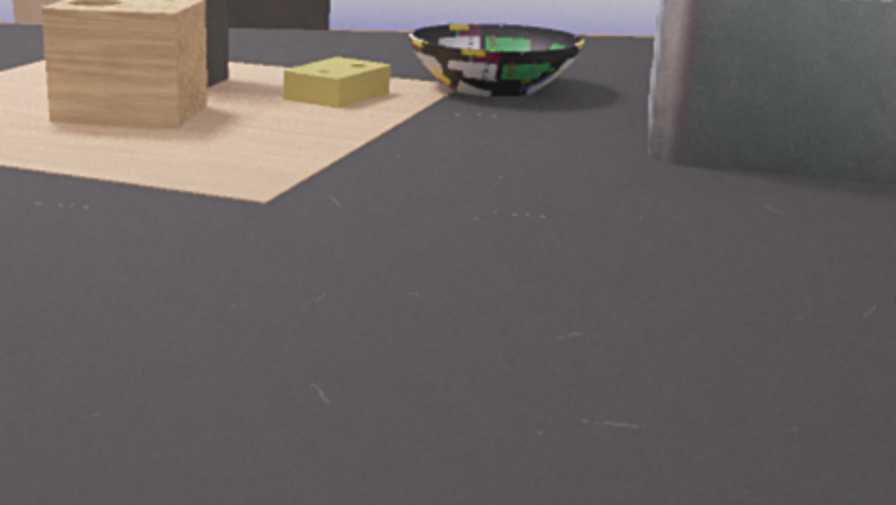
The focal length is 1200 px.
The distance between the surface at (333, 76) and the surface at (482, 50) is 112 millimeters.
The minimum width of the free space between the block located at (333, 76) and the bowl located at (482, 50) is 25 millimeters.
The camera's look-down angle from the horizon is 19°.
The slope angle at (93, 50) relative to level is 90°.
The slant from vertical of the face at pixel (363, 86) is 0°.
